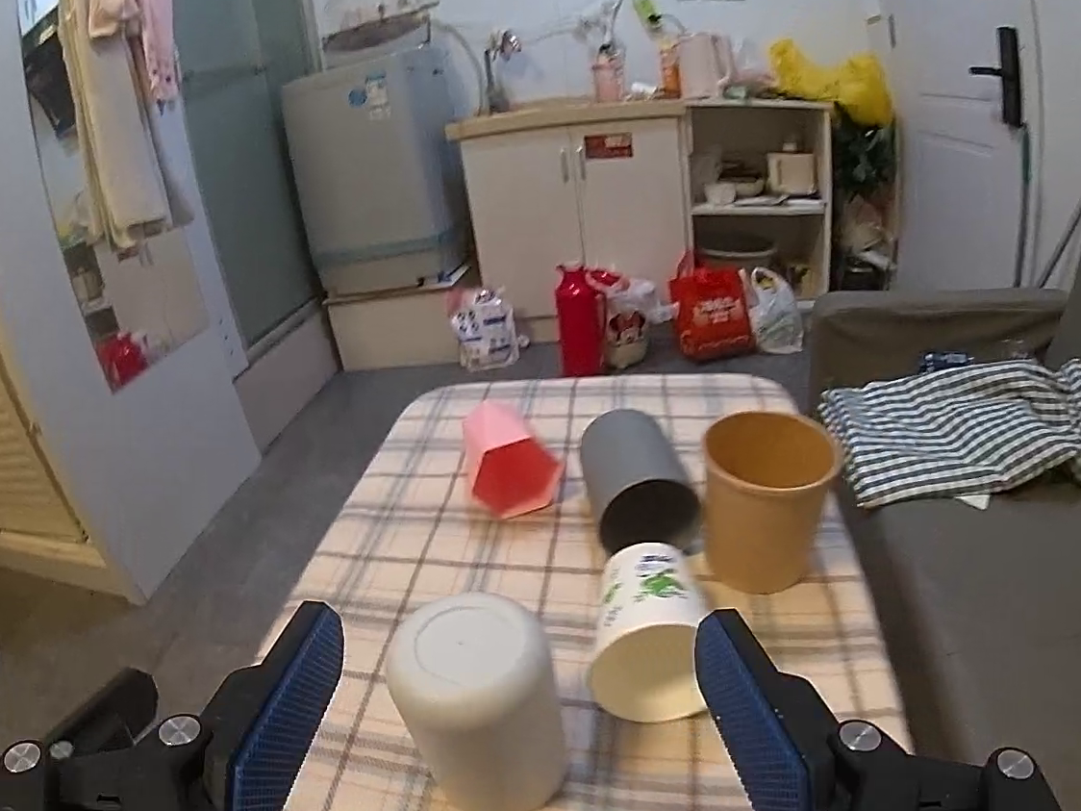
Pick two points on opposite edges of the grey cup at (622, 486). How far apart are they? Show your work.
True span ≈ 6.6 cm
Endpoints: (588, 495), (686, 470)
Span in the image = √((686 - 588)² + (495 - 470)²) = 101 px
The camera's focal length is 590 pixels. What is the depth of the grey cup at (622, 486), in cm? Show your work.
Depth = focal length · true span / span in the image = 590 · 6.6 / 101 = 38.6 cm
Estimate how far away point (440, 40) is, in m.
1.845
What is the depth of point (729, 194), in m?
1.779
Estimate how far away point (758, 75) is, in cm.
153.2
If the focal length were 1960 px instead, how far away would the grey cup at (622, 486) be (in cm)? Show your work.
Depth = focal length · true span / span in the image = 1960 · 6.6 / 101 = 128.1 cm
